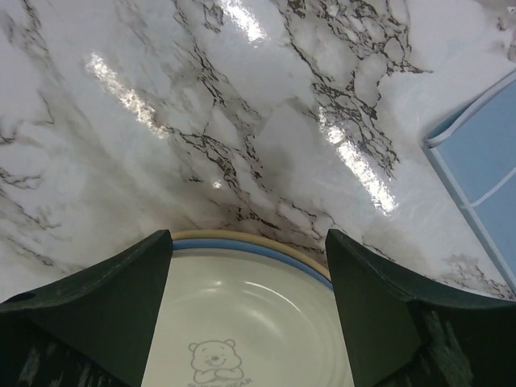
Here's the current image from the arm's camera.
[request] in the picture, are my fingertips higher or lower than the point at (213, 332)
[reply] higher
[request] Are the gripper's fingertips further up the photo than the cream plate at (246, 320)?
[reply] yes
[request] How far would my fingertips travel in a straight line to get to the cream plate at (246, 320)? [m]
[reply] approx. 0.077 m
